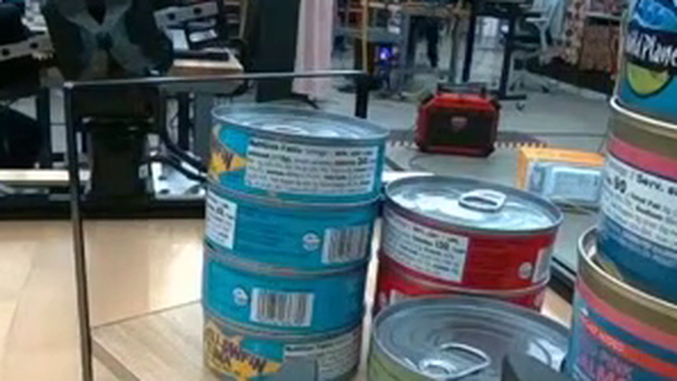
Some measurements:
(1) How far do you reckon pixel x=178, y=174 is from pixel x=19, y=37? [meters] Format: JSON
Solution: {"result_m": 0.337}
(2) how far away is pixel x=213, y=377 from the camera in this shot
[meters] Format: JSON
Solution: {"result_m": 0.357}
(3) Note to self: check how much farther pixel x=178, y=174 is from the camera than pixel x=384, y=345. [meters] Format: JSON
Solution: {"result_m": 0.588}
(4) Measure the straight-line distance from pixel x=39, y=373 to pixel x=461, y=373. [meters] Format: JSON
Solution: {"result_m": 0.317}
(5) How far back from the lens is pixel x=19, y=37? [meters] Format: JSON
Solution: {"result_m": 0.546}
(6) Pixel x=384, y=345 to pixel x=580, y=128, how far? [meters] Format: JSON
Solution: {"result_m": 4.922}
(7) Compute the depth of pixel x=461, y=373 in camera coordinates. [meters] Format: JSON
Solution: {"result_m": 0.263}
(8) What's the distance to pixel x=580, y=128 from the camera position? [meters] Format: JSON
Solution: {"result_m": 4.929}
